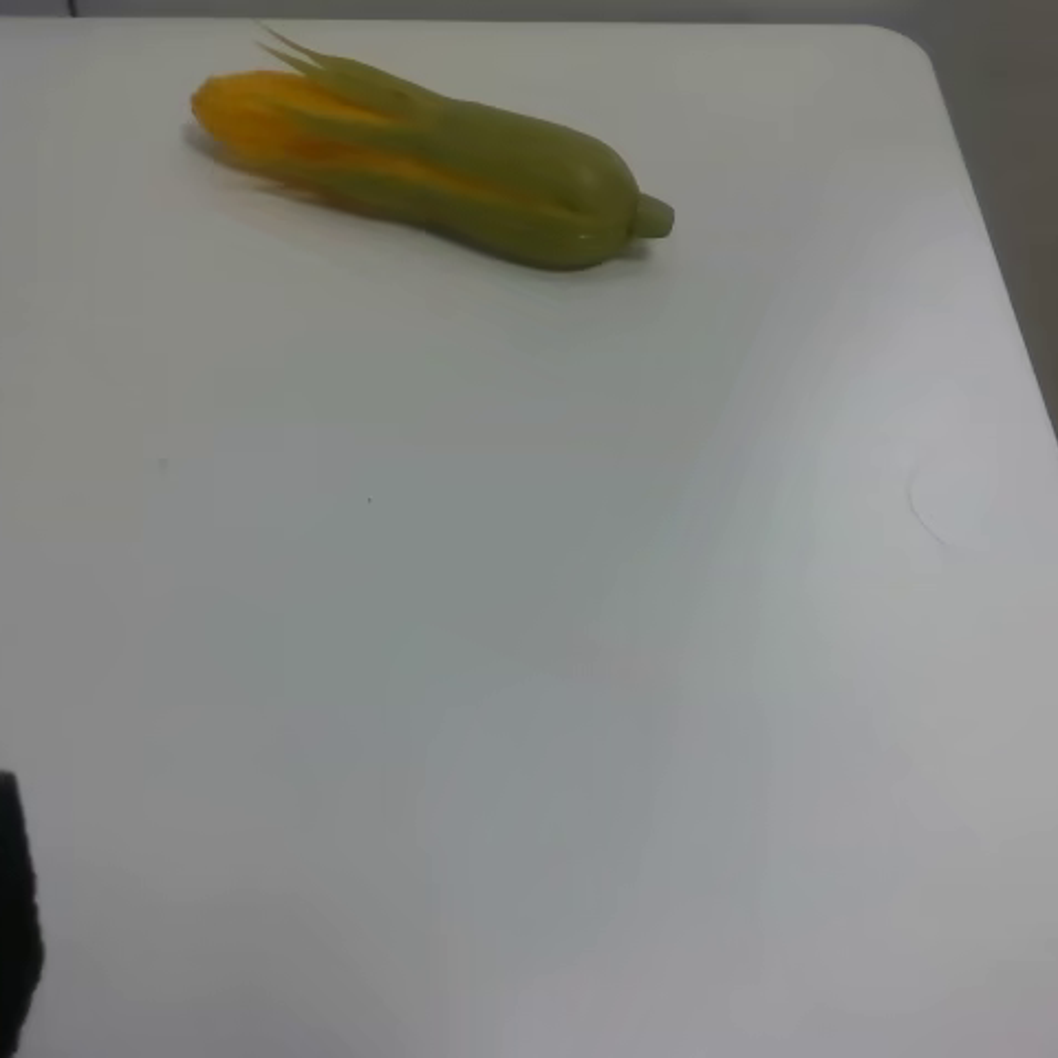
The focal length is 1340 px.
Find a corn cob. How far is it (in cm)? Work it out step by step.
Location: (437, 166)
Opposite edges: (200, 85), (661, 235)
Apparent size = sqrt((661 - 200)^2 + (235 - 85)^2) = 485 px
Real size: about 19.4 cm
Distance = focal length * real size / apparent size = 1340 * 19.4 / 485 = 53.6 cm
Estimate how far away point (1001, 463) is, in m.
0.46
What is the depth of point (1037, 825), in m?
0.38
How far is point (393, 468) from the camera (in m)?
0.46
